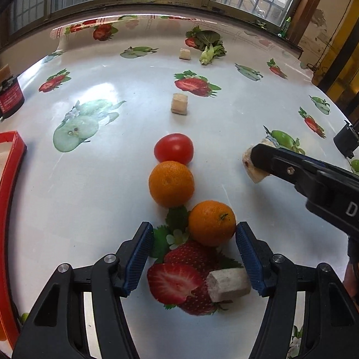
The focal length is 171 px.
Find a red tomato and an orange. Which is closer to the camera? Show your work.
Red tomato: at (174, 148), depth ≈ 13.4 cm
Orange: at (212, 223), depth ≈ 11.2 cm
Depths: 11.2 < 13.4
Closer to the camera: orange
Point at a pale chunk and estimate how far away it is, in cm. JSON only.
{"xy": [228, 284], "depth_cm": 9.7}
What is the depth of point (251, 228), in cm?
14.4
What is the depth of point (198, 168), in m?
0.16
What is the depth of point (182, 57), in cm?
29.1
